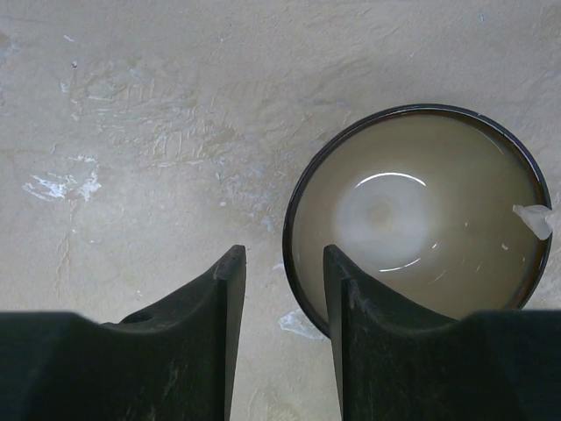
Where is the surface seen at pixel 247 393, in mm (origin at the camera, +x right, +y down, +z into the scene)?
(-26, 117, 226)

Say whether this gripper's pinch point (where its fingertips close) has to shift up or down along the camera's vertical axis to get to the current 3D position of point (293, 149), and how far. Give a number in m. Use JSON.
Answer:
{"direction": "up", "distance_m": 0.053}

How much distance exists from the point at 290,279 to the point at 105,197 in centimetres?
12.5

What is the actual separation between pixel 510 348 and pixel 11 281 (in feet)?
0.866

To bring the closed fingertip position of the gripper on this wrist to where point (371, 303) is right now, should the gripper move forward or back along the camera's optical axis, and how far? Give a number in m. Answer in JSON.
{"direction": "back", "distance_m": 0.066}

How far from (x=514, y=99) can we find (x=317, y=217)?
0.420ft

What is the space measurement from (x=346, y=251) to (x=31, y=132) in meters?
0.190

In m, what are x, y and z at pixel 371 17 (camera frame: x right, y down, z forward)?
(0.045, -0.104, 0.180)

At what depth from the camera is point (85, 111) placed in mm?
190

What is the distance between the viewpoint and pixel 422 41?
0.182 meters

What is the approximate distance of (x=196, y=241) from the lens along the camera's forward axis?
20.5cm

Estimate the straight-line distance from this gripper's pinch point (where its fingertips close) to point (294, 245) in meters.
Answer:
0.005

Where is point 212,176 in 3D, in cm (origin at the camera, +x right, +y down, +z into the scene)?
(-4.2, -2.2, 19.7)

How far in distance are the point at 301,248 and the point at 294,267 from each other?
0.012m

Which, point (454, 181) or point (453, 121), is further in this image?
point (454, 181)

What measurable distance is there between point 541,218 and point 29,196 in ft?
0.866

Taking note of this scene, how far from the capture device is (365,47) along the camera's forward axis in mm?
183

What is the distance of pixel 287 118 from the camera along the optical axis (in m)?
0.190

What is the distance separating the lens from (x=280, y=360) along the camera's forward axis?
0.220 metres

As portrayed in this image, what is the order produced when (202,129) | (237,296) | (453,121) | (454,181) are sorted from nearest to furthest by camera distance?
(237,296), (453,121), (454,181), (202,129)

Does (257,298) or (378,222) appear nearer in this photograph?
(378,222)

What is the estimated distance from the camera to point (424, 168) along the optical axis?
0.176 metres

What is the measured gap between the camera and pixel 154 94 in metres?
0.188

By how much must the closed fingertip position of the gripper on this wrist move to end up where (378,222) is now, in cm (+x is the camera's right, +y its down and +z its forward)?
(5.2, -1.2, 4.1)

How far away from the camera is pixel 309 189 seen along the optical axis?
0.149 metres

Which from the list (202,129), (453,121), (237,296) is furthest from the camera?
(202,129)

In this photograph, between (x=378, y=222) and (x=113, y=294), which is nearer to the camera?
(x=378, y=222)
